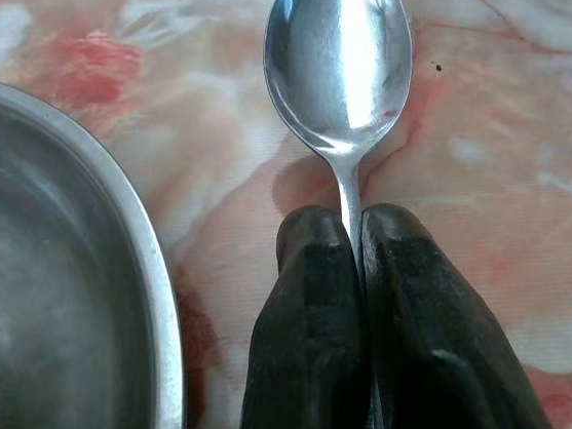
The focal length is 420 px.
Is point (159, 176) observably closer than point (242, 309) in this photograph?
No

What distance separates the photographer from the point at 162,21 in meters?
0.189

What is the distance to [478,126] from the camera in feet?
0.509

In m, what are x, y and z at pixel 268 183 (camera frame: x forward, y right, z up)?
(0.139, -0.006, 0.010)

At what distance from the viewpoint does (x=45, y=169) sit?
114mm

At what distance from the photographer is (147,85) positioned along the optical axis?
0.551 ft

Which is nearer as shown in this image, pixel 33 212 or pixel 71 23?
pixel 33 212

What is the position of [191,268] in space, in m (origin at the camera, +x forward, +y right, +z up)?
(0.119, -0.027, -0.016)

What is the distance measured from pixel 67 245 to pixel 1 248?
0.021 m

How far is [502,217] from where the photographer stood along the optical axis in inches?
5.27

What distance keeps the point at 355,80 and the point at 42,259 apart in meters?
0.101

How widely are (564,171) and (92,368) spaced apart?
6.36 inches

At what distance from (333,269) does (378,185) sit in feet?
0.249

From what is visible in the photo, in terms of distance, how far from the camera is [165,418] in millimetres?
71

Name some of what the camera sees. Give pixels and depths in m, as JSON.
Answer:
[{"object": "spoon", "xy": [339, 67], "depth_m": 0.116}]

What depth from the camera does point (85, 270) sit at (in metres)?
0.108

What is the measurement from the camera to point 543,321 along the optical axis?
0.114m
